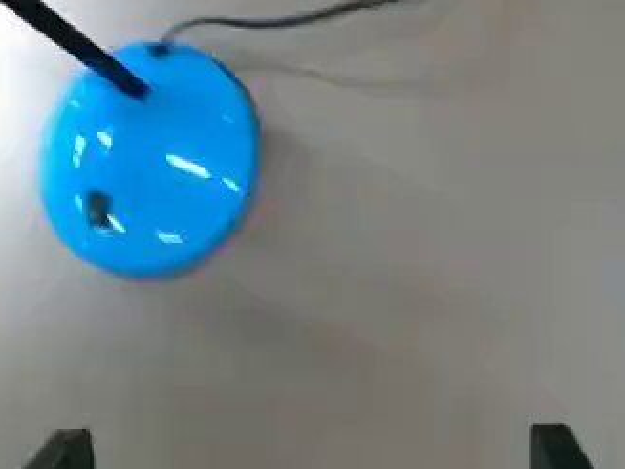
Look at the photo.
Prompt: Report the depth value at the spot at pixel column 599, row 337.
[A] 36.0 centimeters [B] 13.3 centimeters [C] 21.9 centimeters
Response: A

Prompt: What's the depth of the spot at pixel column 406, row 217 in this frame?
[A] 73.7 centimeters [B] 39.6 centimeters [C] 21.3 centimeters
Response: B

Prompt: Which one is more in the foreground, the spot at pixel column 23, row 44 or the spot at pixel column 520, row 335?
[A] the spot at pixel column 23, row 44 [B] the spot at pixel column 520, row 335
Response: B

Prompt: Quick one: depth of the spot at pixel column 448, row 276?
[A] 151.7 centimeters [B] 96.1 centimeters [C] 60.9 centimeters [D] 38.5 centimeters
Response: D

Prompt: What's the camera depth reading for the spot at pixel column 473, row 284?
[A] 23.6 centimeters [B] 38.1 centimeters
Response: B

Prompt: How much distance separates the camera from the spot at pixel column 375, row 142?
[A] 62.3 centimeters [B] 40.6 centimeters [C] 26.5 centimeters [D] 95.7 centimeters
Response: B

Prompt: I need the actual distance from the spot at pixel column 448, row 276 to the spot at pixel column 520, row 335, not the on-screen one.
[A] 4.7 centimeters [B] 9.0 centimeters
Response: A

Prompt: How far does the spot at pixel column 473, row 284 sit from the spot at pixel column 599, row 337?
[A] 13.0 centimeters [B] 6.7 centimeters
Response: B

